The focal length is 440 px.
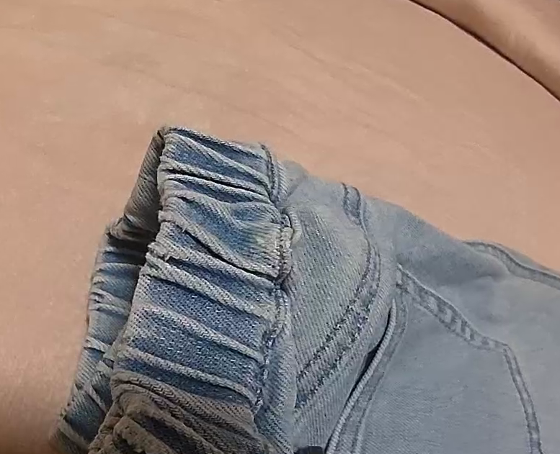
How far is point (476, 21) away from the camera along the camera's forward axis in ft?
1.832

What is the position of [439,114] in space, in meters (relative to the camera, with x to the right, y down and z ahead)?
(0.118, -0.090, 0.322)

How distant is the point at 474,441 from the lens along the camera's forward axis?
144mm

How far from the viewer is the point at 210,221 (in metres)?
0.103

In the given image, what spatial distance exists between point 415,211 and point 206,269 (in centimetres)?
15.4

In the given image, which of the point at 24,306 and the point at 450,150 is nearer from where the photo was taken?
the point at 24,306

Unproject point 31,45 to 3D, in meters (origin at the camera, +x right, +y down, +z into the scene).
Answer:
(-0.133, -0.111, 0.212)

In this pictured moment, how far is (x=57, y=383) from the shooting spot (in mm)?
110

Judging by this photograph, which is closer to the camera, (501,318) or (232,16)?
(501,318)

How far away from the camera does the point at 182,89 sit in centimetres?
22.0

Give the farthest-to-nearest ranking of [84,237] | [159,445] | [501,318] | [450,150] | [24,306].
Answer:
[450,150] → [501,318] → [84,237] → [24,306] → [159,445]

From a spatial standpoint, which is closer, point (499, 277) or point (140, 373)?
point (140, 373)

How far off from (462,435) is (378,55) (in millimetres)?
305

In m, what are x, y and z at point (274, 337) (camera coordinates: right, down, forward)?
(-0.001, 0.023, 0.092)

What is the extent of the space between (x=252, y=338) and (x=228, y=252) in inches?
0.80

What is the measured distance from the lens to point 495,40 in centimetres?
56.6

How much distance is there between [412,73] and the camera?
1.174 ft

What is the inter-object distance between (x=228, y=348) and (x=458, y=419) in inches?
4.23

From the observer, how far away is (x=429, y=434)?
13.8 cm

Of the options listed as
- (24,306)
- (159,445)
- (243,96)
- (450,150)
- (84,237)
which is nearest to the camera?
(159,445)

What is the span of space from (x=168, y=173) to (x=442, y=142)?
23.3cm

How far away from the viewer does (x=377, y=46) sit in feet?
1.209

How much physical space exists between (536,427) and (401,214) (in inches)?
4.31
